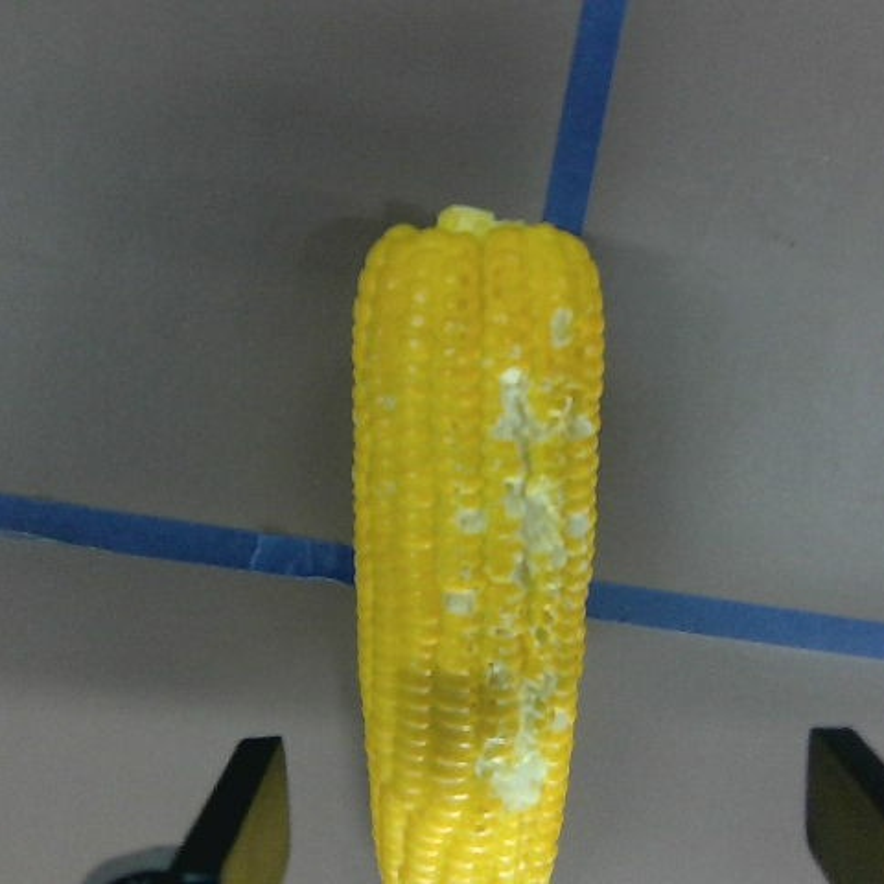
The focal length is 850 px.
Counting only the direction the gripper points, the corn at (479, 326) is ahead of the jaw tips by 12 mm.
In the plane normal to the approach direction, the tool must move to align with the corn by 12 mm left and 79 mm up.
